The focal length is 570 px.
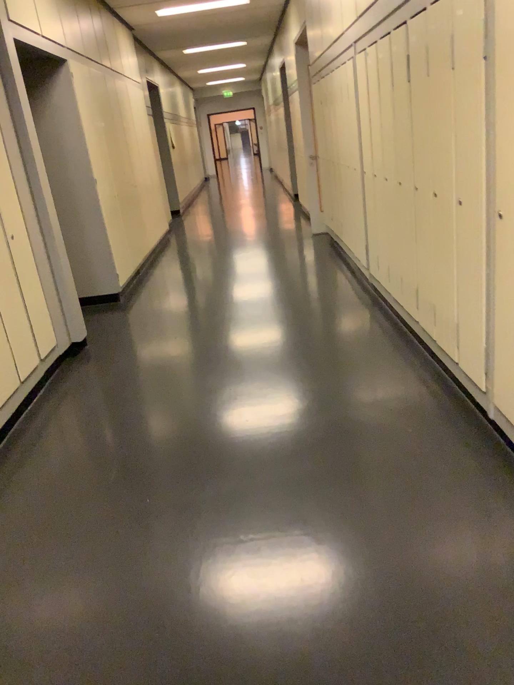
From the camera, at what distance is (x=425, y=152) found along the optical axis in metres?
2.77

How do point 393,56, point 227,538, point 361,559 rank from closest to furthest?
point 361,559, point 227,538, point 393,56

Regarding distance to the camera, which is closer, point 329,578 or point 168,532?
point 329,578

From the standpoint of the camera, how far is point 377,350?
355 centimetres

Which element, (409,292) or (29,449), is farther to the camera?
(409,292)

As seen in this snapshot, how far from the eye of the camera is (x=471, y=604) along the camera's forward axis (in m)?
1.65

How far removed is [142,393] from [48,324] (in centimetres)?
93

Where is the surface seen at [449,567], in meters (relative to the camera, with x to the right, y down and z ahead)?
(0.61, 0.74, 1.80)

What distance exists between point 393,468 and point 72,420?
1.76 meters

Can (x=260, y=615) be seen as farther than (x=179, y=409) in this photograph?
No

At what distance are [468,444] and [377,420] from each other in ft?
1.44

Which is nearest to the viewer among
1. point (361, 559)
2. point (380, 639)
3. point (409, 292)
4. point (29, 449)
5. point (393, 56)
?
point (380, 639)

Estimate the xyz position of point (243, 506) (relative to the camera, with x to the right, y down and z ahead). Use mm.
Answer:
(-48, 673, 2236)

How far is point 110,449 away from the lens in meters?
2.78

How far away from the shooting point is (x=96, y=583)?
193 centimetres

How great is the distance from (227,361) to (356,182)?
1952 millimetres

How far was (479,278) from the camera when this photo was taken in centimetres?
227

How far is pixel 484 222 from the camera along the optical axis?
7.04 ft

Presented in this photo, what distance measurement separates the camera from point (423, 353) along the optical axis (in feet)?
11.2

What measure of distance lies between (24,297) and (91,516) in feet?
5.60

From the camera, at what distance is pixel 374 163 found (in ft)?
12.6

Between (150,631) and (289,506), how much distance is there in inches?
27.7

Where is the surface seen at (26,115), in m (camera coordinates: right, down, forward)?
(-1.51, -1.45, 3.73)
